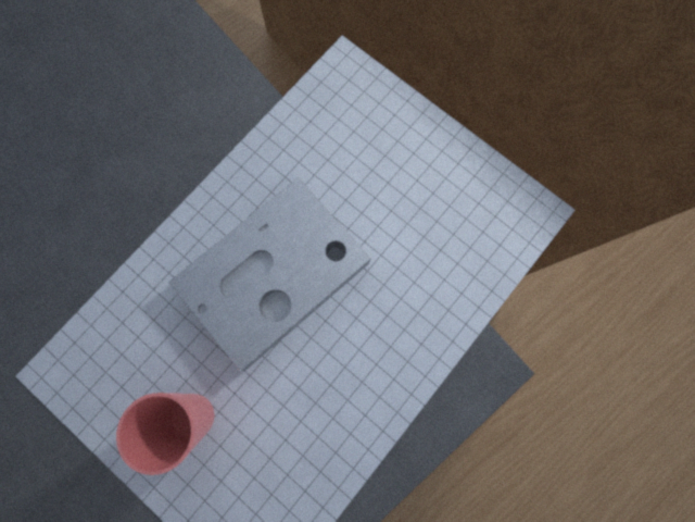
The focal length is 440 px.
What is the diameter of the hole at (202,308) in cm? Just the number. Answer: 1.1
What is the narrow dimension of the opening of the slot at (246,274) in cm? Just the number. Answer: 2.9
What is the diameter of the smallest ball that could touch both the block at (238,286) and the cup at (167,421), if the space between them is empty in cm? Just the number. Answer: 4.9
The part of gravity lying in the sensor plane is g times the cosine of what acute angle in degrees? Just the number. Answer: 79
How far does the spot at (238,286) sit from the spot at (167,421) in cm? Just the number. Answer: 16.3
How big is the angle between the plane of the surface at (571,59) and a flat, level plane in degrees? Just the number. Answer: 90
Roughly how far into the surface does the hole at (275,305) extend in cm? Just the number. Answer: 1.9
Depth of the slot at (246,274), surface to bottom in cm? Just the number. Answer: 1.0
